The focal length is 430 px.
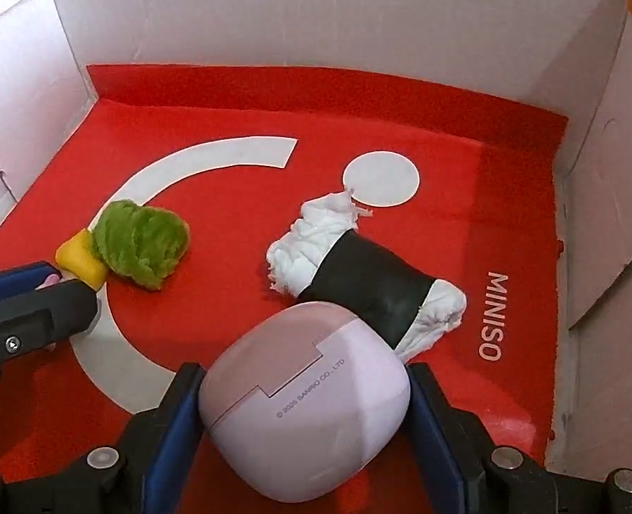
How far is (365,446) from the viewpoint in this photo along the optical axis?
9.3cm

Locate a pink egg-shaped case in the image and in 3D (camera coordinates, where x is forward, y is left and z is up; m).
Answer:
(305, 405), at (0.094, 0.002, -0.033)

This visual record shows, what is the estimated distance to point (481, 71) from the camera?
159 mm

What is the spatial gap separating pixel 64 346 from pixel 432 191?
156 mm

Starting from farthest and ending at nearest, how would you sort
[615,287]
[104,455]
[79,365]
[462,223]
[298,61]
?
[298,61]
[462,223]
[79,365]
[615,287]
[104,455]

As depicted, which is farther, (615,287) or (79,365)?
(79,365)

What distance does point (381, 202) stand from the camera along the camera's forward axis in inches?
6.76

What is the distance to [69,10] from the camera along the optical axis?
7.20 inches

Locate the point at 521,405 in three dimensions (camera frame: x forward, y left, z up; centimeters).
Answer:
(11.8, -6.4, -4.5)

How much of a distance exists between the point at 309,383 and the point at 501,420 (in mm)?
64

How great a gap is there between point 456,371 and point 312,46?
0.145 meters

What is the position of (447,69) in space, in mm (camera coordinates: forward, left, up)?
(165, -56, 79)

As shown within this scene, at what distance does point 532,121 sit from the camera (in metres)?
0.165

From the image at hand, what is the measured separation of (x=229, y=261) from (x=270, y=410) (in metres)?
0.077

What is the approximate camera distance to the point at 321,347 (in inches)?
4.06

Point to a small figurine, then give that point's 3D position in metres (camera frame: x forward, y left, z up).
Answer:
(79,253), at (0.144, 0.087, 0.002)

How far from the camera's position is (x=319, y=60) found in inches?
7.15

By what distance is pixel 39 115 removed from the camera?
7.71 inches

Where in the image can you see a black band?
(367, 278)

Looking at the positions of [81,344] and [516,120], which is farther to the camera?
[516,120]

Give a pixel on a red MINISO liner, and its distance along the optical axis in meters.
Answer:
(444, 129), 0.186 meters
